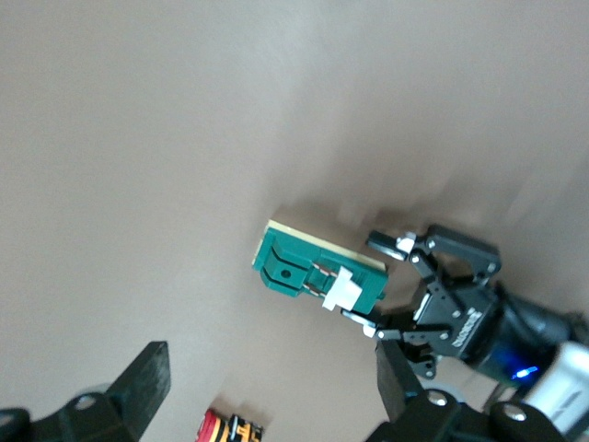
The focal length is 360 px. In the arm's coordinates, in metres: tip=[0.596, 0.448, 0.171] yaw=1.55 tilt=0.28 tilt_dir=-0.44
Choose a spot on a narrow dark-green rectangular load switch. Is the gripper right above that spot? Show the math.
Narrow dark-green rectangular load switch: pixel (295, 262)
Where the gripper would land: (305, 217)
Gap right in the picture ~ -0.005 m
Gap up in the picture ~ -0.023 m
Picture right, in the arm's axes = (cos(yaw), sin(yaw)) = (cos(1.55), sin(1.55)) = (0.021, 1.000)
Picture up, in the arm's axes = (-sin(yaw), cos(yaw)) = (-1.000, 0.021)
Move = gap right * picture right + gap up * picture up = -0.005 * (0.021, 1.000) + (-0.023) * (-1.000, 0.021) = (0.023, -0.005) m
Target = tip + move = (0.596, 0.448) + (0.023, -0.005) = (0.619, 0.443) m
Distance to move = sqrt(0.023**2 + (-0.005)**2) = 0.024 m
Lined up (within 0.02 m)? 0.024 >= 0.02, so no
